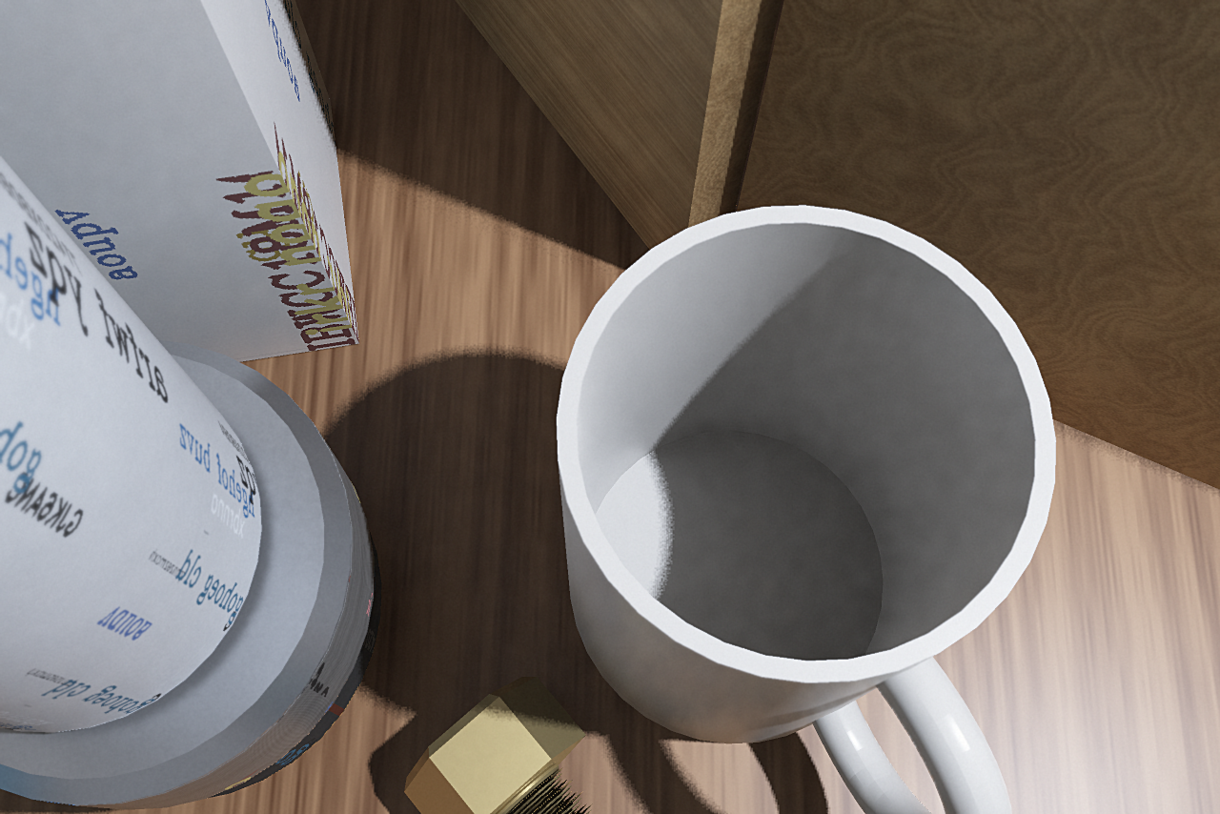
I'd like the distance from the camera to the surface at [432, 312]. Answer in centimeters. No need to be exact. 32 cm
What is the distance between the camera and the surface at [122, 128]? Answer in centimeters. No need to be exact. 22 cm
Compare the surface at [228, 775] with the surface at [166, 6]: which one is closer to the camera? the surface at [166, 6]
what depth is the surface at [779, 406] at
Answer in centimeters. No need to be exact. 29 cm
